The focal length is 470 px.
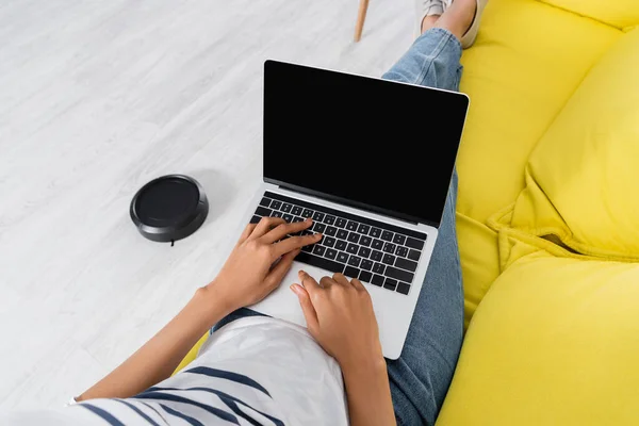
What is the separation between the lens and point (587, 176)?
82 cm

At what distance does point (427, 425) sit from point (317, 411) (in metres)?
0.27

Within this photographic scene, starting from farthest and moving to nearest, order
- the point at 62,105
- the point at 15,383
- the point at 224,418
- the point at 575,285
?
the point at 62,105 > the point at 15,383 > the point at 575,285 > the point at 224,418

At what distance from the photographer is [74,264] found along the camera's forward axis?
51.2 inches

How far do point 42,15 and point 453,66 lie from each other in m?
1.78

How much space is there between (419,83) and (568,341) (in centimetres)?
58

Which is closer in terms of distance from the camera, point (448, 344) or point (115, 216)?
point (448, 344)

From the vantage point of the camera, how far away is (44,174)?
1484 millimetres

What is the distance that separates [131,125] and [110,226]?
408 millimetres

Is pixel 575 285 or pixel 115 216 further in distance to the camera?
pixel 115 216

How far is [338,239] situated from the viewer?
0.84m

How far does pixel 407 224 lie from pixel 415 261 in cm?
7

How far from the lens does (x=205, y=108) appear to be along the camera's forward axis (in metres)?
1.64

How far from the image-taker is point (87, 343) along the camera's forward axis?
118 cm

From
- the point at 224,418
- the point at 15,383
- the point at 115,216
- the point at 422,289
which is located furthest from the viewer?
the point at 115,216

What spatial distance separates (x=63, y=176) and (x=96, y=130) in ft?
0.67

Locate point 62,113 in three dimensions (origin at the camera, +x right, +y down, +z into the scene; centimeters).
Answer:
(-90, -35, 164)

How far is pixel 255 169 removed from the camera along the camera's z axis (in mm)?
1485

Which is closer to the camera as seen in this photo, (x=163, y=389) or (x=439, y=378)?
(x=163, y=389)

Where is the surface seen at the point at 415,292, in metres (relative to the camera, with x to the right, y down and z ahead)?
(0.16, 0.13, 0.78)

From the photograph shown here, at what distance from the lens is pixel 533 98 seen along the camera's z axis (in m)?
1.06

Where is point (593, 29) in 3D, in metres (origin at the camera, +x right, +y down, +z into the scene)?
(0.68, -0.46, 1.17)

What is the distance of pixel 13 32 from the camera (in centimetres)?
189
